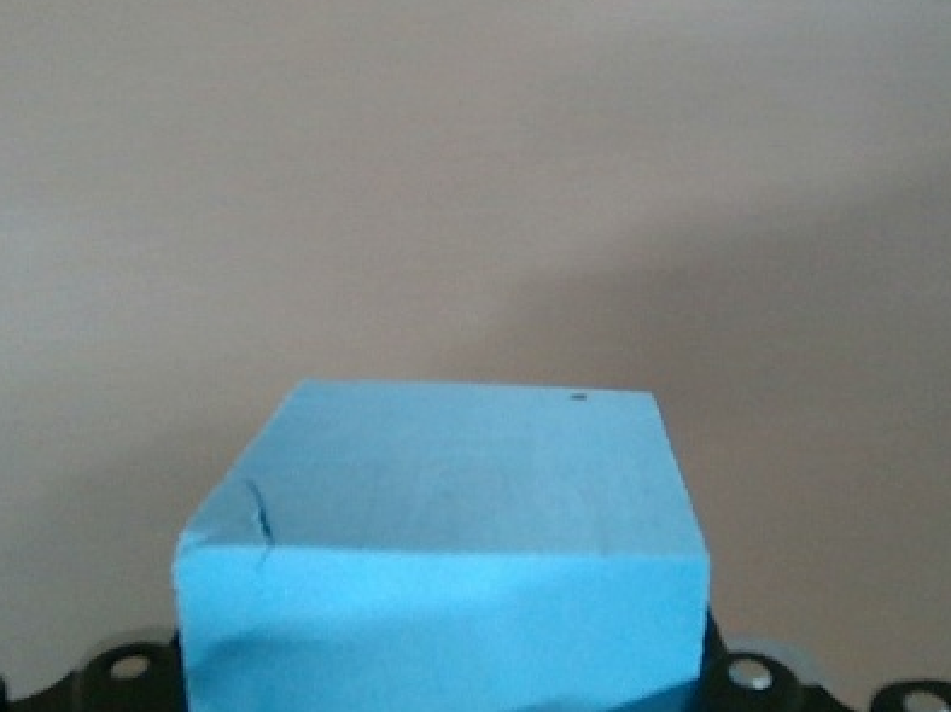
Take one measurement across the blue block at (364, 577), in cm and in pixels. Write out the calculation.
Real size ≈ 6.2 cm
Endpoints: (181, 634), (679, 480)
Size in the image = √((679 - 181)² + (634 - 480)²) = 521 px
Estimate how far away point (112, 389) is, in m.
0.261
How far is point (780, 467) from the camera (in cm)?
28.1
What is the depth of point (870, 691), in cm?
28.8
